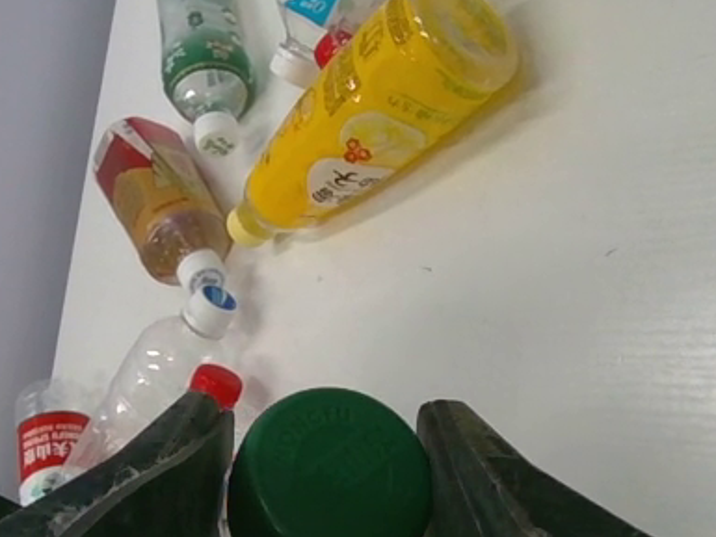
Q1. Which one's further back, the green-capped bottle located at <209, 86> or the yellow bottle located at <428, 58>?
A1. The green-capped bottle.

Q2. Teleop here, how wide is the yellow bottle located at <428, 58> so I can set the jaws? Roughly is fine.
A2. 0.06 m.

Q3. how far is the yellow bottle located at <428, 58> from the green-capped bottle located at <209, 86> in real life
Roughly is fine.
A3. 0.24 m.

